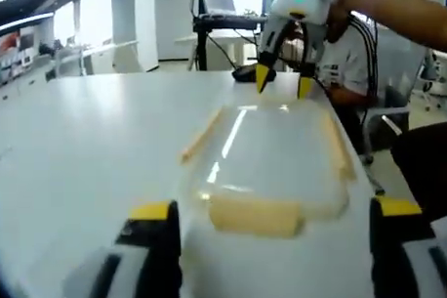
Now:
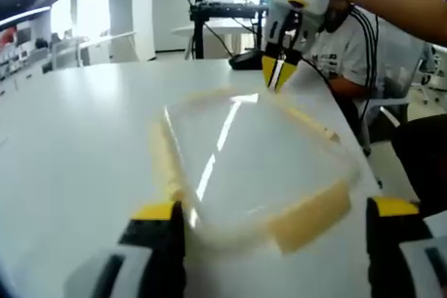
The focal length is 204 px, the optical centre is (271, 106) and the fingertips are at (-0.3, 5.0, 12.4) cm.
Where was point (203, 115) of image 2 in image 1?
[208, 125]
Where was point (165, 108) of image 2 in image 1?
[169, 118]
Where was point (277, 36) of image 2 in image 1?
[273, 45]
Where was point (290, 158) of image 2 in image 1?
[292, 166]
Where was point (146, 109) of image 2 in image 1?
[150, 119]
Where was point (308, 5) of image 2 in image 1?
[309, 15]
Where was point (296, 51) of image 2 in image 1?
[309, 64]
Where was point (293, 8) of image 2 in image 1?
[293, 18]
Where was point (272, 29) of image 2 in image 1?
[269, 38]
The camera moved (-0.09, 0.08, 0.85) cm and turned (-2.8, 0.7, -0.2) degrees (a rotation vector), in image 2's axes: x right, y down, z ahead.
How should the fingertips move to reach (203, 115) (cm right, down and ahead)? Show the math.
Same point in image 1: (208, 125)
Lens distortion: small
Corrected for the turn = (208, 125) rotated by (2.8, -0.7, 0.2) degrees = (205, 115)
Disparity in x = 205 - 203 = 2 px, too small to triangulate
Estimated depth ≈ 25.7 cm
Right of the camera ≈ -8.9 cm
Down from the camera ≈ 1.2 cm
Offset = (right, down, depth) - fingertips = (-8.9, 1.2, 25.7) - (-0.3, 5.0, 12.4) = (-8.6, -3.8, 13.3) cm
If I closed now, would that point be between the fingertips? no
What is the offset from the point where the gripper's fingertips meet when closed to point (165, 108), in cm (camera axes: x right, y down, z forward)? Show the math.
Same point in image 1: (169, 118)
Lens distortion: too large to triangulate
Estimated depth ≈ 26.8 cm
Right of the camera ≈ -15.4 cm
Down from the camera ≈ 0.4 cm
Offset = (right, down, depth) - fingertips = (-15.4, 0.4, 26.8) - (-0.3, 5.0, 12.4) = (-15.1, -4.6, 14.4) cm
If I closed now, would that point be between the fingertips? no
